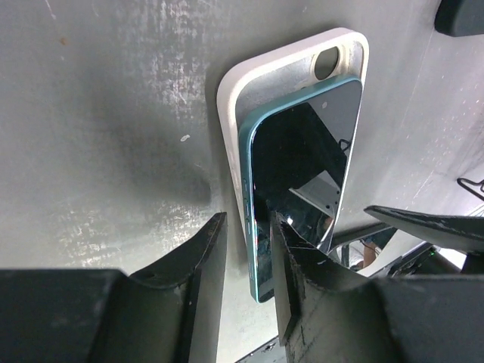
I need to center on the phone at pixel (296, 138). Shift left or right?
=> Right
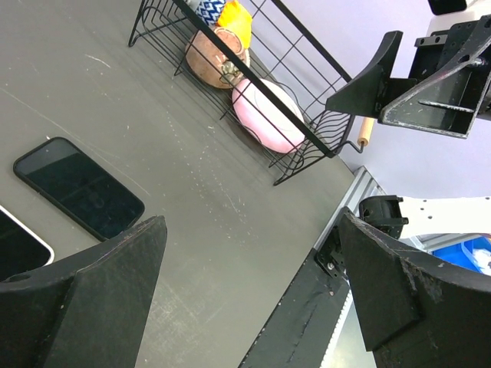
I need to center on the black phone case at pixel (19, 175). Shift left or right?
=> Left
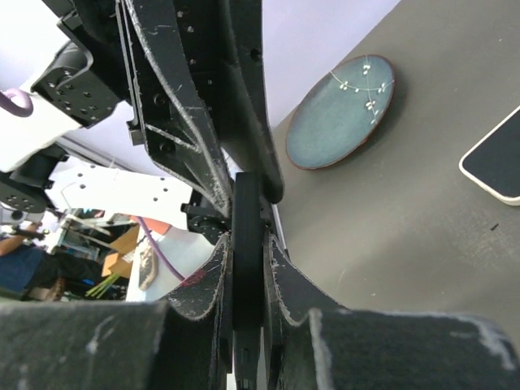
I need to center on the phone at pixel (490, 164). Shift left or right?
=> Right
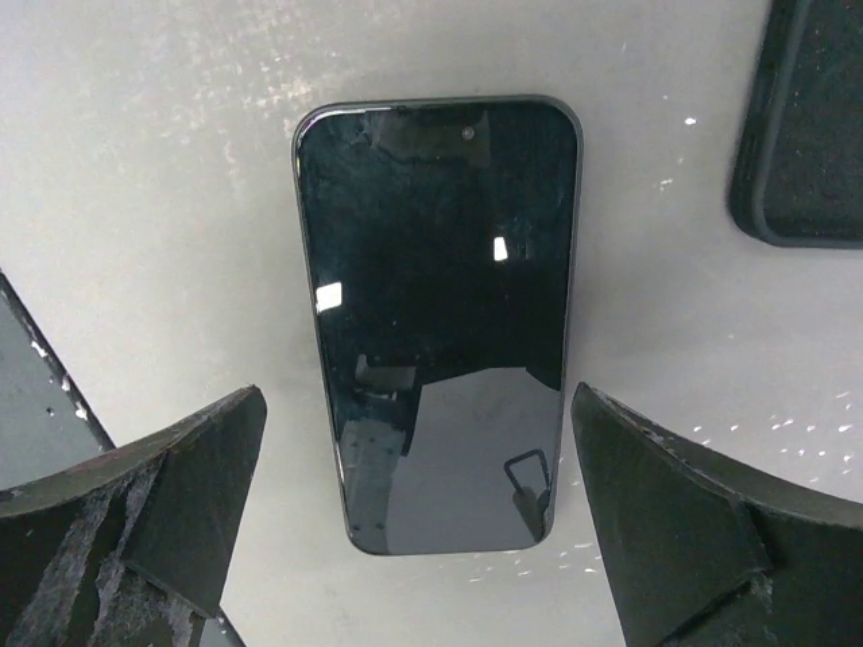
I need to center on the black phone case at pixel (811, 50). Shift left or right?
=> Right
